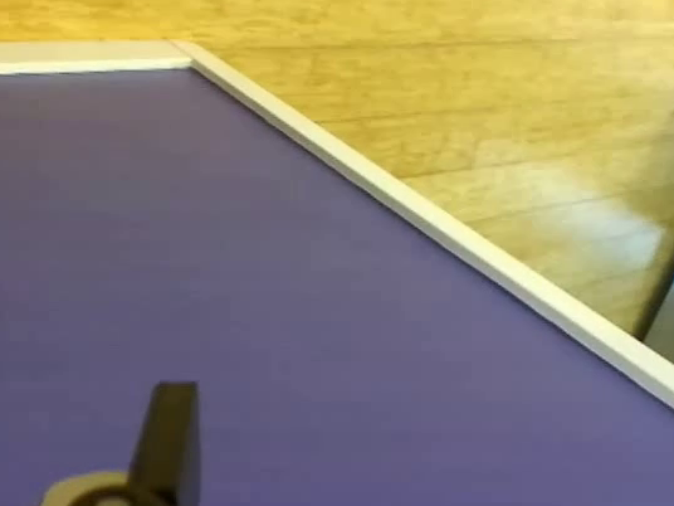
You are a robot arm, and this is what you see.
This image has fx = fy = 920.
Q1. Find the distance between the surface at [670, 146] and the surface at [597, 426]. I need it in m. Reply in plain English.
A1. The 3D distance between the surface at [670, 146] and the surface at [597, 426] comes to 2.02 metres.

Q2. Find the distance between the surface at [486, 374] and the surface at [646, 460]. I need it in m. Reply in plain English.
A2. The 3D distance between the surface at [486, 374] and the surface at [646, 460] comes to 0.14 metres.

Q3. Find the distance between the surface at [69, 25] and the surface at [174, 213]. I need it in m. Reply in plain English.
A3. The 3D distance between the surface at [69, 25] and the surface at [174, 213] comes to 0.65 metres.

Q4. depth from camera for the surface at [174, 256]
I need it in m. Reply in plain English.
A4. Measured from the camera, the surface at [174, 256] is 0.85 metres away.

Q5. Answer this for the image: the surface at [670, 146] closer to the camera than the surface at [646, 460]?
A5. no

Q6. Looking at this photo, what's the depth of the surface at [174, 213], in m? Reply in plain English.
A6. The surface at [174, 213] appears at a camera distance of 0.93 metres.

